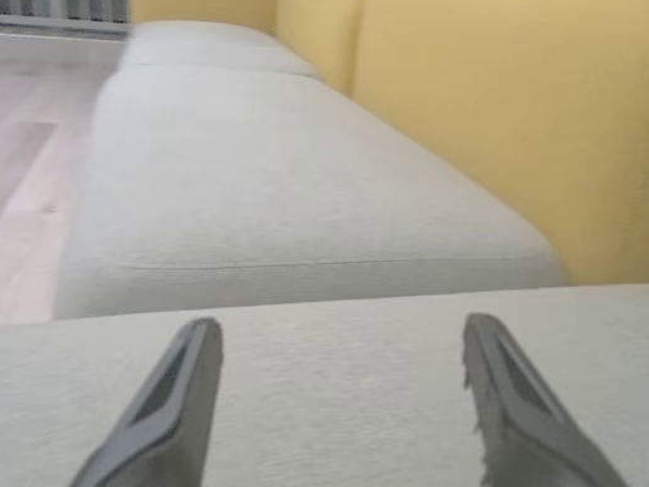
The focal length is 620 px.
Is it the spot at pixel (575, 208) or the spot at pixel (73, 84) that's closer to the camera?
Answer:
spot at pixel (575, 208)
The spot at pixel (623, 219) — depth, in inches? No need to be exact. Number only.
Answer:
28
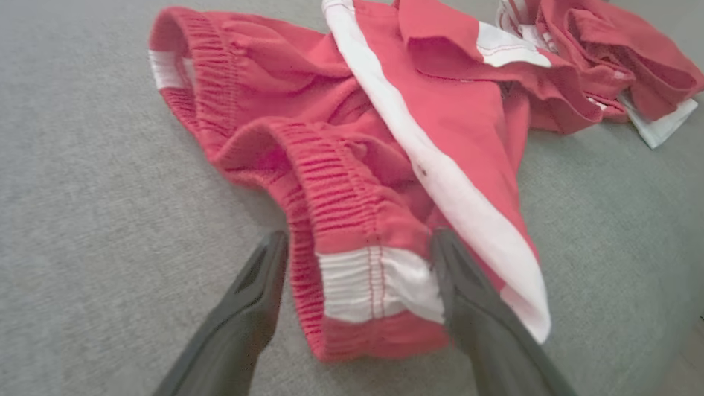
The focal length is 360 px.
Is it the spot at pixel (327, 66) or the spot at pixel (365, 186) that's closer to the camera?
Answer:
spot at pixel (365, 186)
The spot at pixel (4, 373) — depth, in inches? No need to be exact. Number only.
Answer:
4
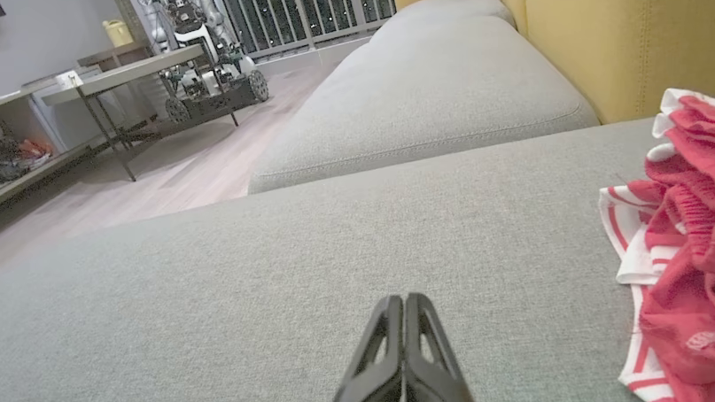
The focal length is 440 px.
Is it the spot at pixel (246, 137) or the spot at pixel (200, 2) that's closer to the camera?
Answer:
spot at pixel (246, 137)
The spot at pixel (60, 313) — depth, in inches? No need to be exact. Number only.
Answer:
15
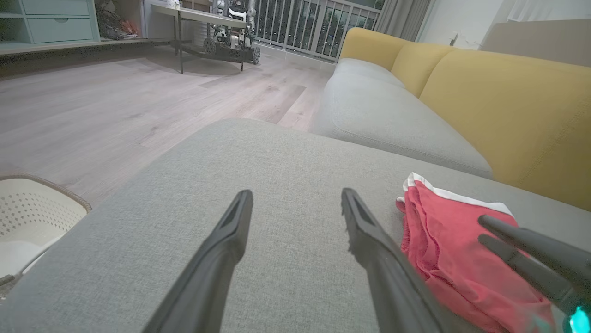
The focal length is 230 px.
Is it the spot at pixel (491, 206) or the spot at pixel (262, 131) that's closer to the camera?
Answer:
spot at pixel (491, 206)
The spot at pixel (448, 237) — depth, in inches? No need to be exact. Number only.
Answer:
9
